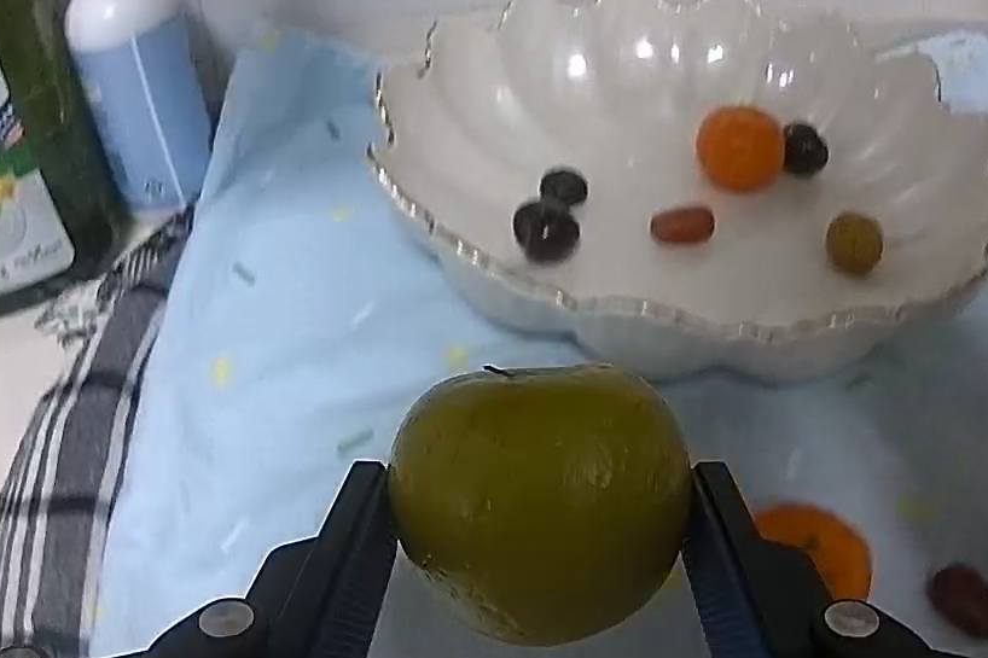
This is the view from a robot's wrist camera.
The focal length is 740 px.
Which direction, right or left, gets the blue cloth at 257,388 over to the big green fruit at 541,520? right
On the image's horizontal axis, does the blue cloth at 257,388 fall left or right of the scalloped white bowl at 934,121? left
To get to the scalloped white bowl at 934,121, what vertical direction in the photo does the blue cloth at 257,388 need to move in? up
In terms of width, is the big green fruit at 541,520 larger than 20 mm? Yes.
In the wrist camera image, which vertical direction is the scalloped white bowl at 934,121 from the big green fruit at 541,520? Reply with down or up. up
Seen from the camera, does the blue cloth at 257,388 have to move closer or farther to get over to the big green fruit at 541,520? closer
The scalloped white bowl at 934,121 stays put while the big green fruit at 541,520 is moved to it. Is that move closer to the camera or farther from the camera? farther
